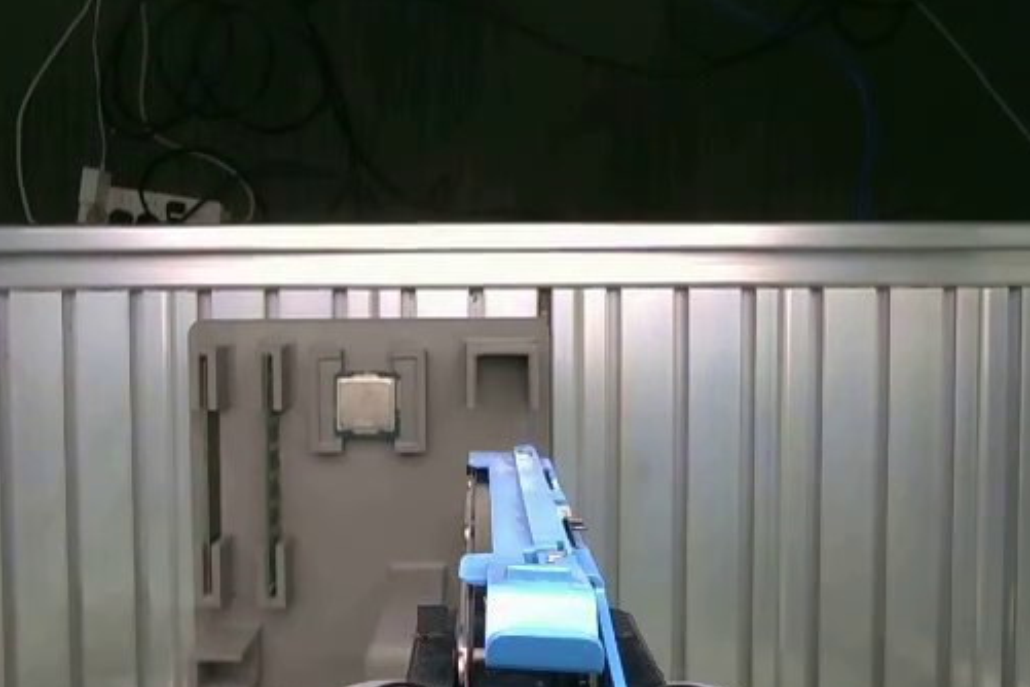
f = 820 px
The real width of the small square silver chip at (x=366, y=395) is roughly 0.033 metres.
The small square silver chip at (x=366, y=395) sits 0.456 metres from the camera.
